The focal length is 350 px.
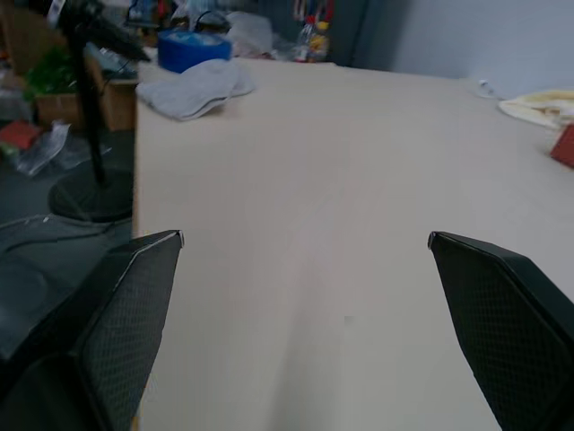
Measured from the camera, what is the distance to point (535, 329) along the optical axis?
0.06 meters

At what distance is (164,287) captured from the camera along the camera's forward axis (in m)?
0.09

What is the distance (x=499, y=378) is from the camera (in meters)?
0.07

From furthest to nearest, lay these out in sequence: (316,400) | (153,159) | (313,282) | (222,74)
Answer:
(222,74)
(153,159)
(313,282)
(316,400)

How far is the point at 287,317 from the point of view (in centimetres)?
19.3

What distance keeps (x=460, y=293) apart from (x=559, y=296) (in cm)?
2.5

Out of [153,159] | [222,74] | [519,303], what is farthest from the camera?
[222,74]

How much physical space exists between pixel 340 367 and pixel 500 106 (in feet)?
2.33

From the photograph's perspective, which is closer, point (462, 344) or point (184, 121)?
point (462, 344)

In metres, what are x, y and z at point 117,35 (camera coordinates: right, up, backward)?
(-0.199, 0.209, -0.414)

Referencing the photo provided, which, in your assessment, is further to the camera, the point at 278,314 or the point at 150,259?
the point at 278,314

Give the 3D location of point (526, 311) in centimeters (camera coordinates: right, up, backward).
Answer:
(4.4, -1.8, -6.3)

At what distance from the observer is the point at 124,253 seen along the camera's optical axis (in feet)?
0.25

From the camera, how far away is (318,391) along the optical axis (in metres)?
0.16

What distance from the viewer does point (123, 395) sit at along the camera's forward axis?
64 millimetres

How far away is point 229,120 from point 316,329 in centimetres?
30.6

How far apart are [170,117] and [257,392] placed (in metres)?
0.33

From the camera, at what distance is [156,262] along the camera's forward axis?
0.275 feet

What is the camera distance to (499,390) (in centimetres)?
7.0

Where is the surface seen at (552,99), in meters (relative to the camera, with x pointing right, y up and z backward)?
(0.510, 0.216, -0.666)

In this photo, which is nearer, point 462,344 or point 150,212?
point 462,344

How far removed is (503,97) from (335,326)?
796 mm

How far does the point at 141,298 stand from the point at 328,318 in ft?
0.45
